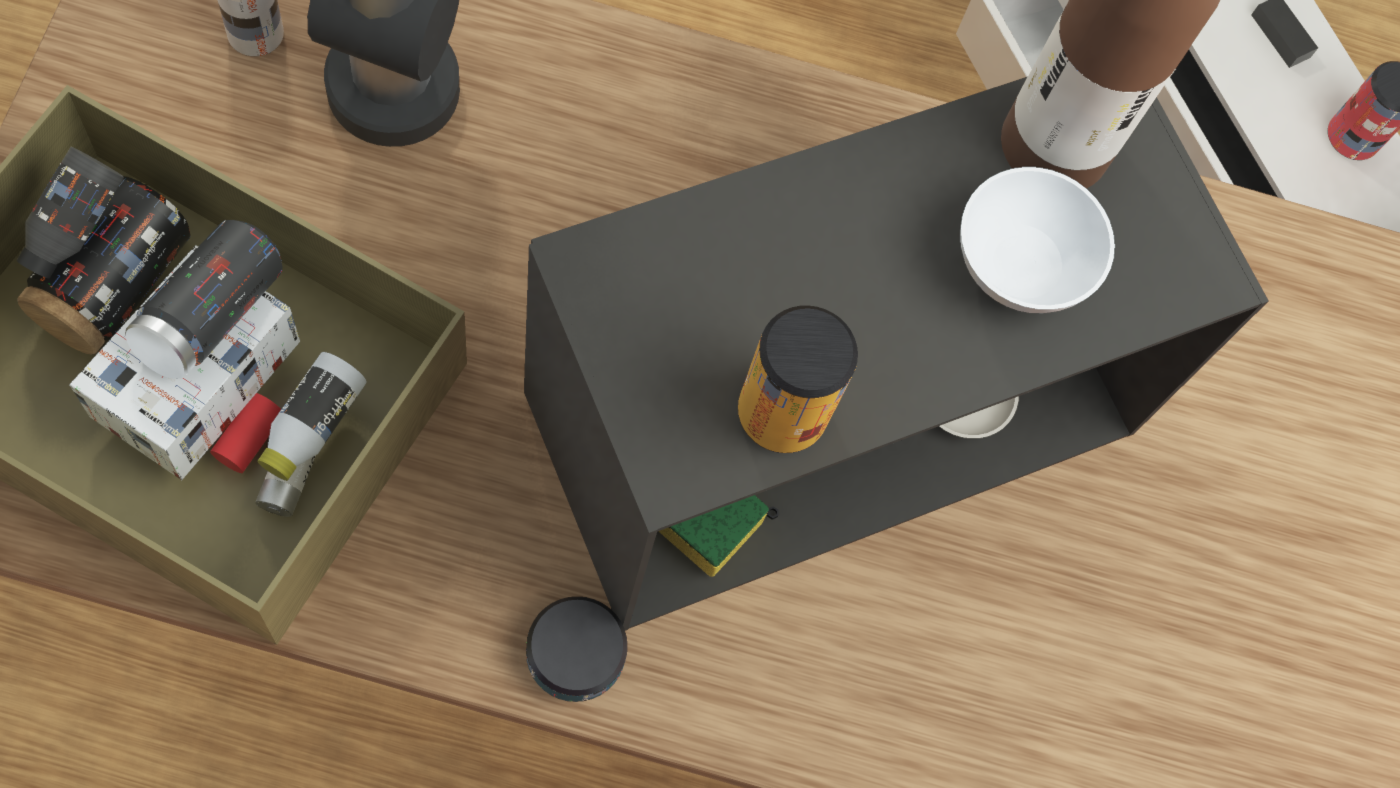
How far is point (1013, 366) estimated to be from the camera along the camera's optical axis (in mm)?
1317

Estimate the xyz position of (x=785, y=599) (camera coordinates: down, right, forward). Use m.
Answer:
(0.180, 0.075, 1.559)

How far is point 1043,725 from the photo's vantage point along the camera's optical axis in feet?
5.06

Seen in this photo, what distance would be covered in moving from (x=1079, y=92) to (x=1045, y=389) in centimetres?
45.6

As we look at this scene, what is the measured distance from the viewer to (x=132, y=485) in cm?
153.0

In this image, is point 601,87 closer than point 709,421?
No

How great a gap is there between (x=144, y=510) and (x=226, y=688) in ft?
2.98

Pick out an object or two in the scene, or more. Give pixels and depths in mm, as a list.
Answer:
- bowl [1036,240]: 1352 mm
- jar [204,299]: 1436 mm

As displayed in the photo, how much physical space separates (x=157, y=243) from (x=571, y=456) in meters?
0.41

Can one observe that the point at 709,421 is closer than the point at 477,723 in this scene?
Yes

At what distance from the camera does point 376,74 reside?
1.60 meters

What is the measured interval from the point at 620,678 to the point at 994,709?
12.85 inches

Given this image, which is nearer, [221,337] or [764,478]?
[764,478]

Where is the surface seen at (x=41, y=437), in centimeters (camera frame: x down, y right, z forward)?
(3.8, -57.0, 153.7)

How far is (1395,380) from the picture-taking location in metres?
1.70

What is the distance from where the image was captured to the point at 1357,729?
1.57m

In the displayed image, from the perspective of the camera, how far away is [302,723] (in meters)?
2.36

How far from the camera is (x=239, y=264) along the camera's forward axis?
1.46 m
